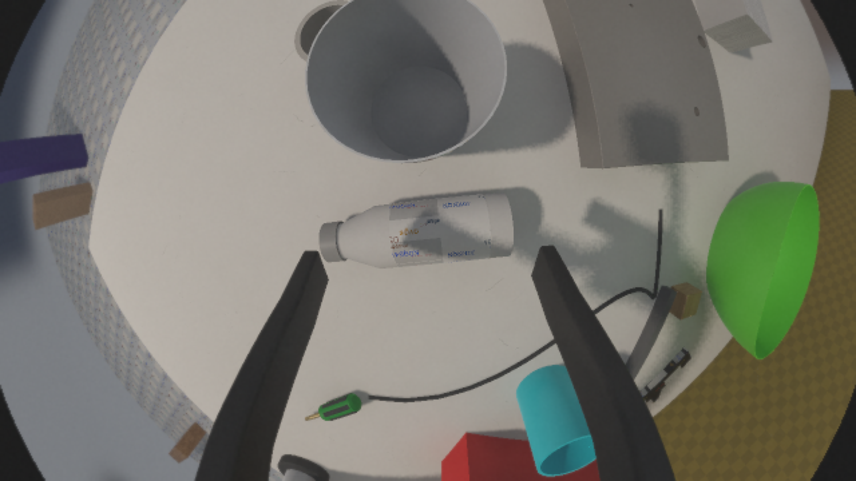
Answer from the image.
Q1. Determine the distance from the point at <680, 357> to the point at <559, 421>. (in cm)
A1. 23.3

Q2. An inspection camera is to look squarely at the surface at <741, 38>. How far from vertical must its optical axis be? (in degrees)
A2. 90

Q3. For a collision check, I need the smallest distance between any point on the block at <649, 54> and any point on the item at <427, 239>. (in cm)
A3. 7.6

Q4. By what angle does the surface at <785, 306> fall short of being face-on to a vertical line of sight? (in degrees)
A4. 86

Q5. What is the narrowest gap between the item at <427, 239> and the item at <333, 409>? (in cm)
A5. 15.7

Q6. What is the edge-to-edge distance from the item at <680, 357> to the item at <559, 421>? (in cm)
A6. 10.1

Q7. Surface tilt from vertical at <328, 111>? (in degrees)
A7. 1

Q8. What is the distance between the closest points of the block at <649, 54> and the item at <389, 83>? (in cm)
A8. 8.4

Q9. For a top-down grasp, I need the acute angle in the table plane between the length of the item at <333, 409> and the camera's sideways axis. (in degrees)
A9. 34

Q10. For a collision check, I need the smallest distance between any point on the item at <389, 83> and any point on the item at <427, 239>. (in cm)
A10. 2.8

